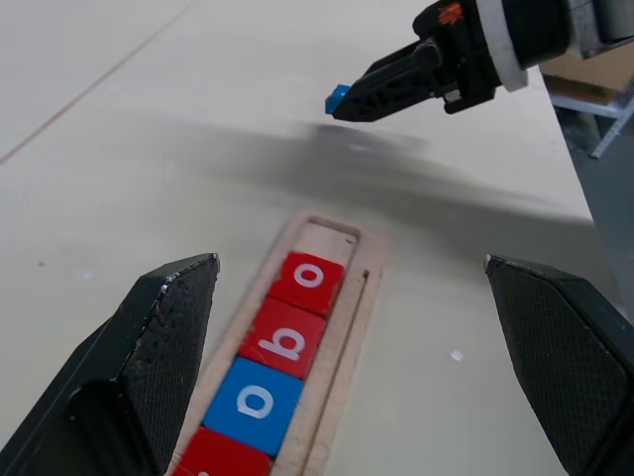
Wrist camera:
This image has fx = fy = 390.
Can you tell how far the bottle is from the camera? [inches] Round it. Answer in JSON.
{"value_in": null}
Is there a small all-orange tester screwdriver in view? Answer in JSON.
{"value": false}
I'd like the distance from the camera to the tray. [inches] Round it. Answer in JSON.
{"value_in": 7}
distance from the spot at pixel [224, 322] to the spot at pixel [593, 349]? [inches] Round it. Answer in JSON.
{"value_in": 6}
